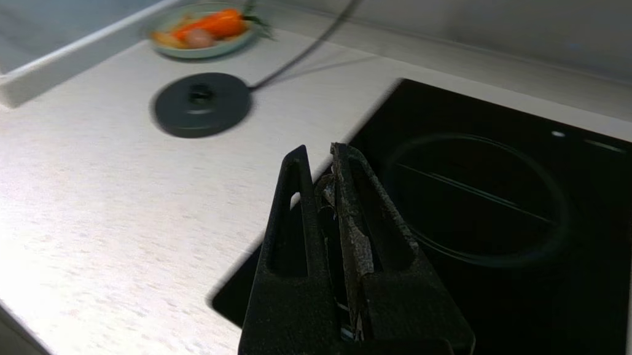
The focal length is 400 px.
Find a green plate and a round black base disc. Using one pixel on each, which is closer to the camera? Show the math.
Green plate: at (201, 10), depth: about 73.4 cm
Round black base disc: at (204, 102), depth: about 55.1 cm
Depths: 55.1 < 73.4
Closer: round black base disc
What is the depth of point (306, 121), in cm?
53.5
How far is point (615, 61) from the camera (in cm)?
52.6
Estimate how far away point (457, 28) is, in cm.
62.7
